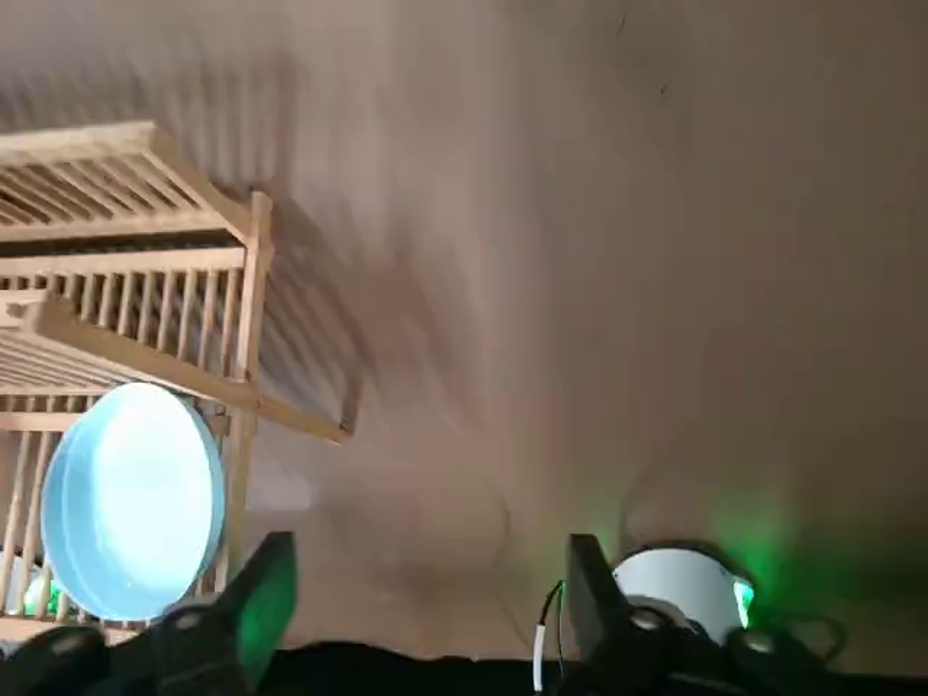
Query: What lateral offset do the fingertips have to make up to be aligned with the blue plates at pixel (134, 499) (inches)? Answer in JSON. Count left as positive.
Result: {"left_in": 11.2}
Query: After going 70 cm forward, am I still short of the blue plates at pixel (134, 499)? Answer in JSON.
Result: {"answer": false}
